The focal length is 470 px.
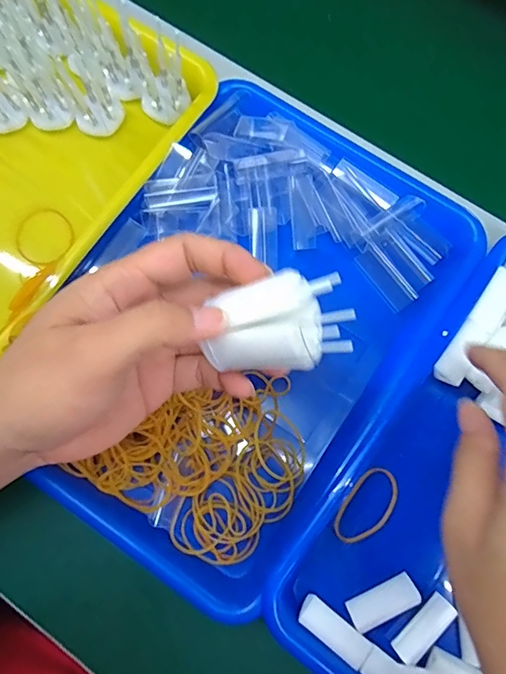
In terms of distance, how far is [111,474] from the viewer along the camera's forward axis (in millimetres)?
311

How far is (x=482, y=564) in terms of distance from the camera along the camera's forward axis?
200mm

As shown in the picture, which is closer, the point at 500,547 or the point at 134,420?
the point at 500,547

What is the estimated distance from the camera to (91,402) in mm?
211

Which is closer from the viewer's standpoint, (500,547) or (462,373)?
(500,547)

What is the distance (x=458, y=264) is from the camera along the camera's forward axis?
34.5 centimetres

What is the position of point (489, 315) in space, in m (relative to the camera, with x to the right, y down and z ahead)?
(0.166, -0.015, 0.328)

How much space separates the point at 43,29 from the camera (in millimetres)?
378

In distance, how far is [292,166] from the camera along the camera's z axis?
1.168 ft

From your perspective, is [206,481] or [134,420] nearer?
[134,420]

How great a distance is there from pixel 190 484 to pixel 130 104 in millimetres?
306

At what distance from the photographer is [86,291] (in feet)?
0.746

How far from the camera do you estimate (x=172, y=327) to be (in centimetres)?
21.3

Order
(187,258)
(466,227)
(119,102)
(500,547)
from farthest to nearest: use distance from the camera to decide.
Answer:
1. (119,102)
2. (466,227)
3. (187,258)
4. (500,547)

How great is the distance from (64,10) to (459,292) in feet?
1.262

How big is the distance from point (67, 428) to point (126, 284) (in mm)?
75

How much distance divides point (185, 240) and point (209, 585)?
219 mm

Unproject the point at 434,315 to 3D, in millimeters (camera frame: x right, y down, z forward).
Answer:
(129, -15, 330)

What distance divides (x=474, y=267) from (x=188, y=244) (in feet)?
0.698

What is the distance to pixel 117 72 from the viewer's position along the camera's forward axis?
378mm

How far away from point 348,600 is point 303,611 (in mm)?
31

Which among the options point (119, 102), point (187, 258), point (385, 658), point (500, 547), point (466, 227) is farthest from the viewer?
point (119, 102)

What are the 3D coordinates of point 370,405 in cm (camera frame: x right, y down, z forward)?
(8.1, 4.7, 31.9)
